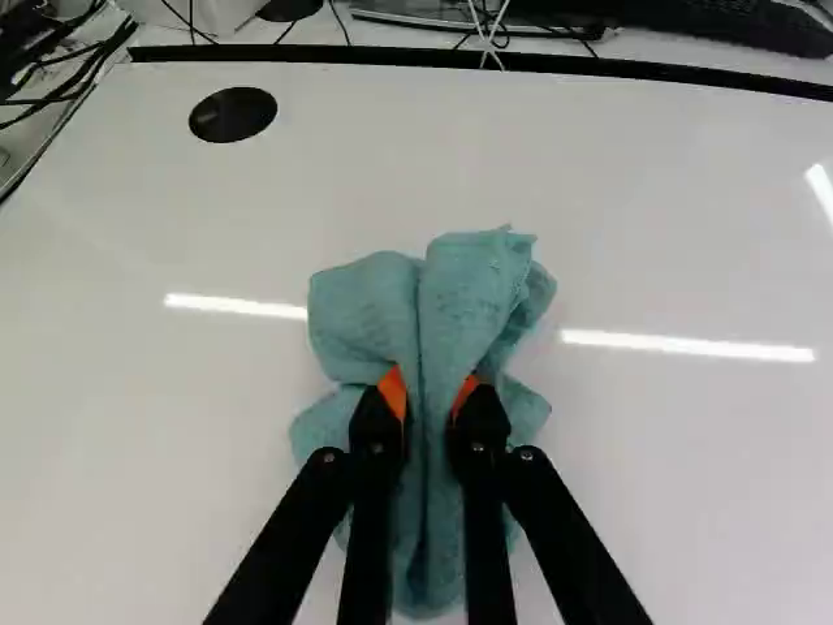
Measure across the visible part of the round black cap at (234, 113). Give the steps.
Physical size ≈ 8.9 cm
Edge pixels: (189, 127), (276, 102)
Apparent size = √((276 - 189)² + (127 - 102)²) = 91 px
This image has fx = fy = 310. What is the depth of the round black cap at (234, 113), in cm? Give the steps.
Distance from the camera = focal length × physical size / apparent size = 310 × 8.9 / 91 = 30.3 cm
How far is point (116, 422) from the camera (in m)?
0.189
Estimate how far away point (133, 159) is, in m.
0.283
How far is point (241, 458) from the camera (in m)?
0.183
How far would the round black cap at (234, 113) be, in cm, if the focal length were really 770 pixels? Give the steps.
Distance from the camera = focal length × physical size / apparent size = 770 × 8.9 / 91 = 75.3 cm
